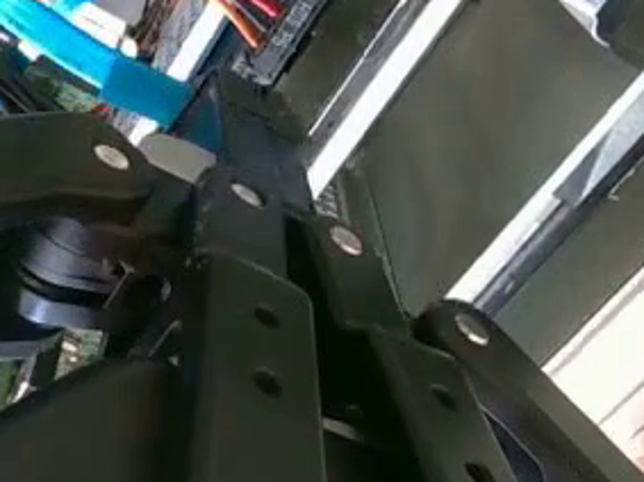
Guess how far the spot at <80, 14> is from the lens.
~32.8cm.
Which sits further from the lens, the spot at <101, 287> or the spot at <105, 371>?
The spot at <101, 287>.
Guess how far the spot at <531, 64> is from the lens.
~26.0cm.
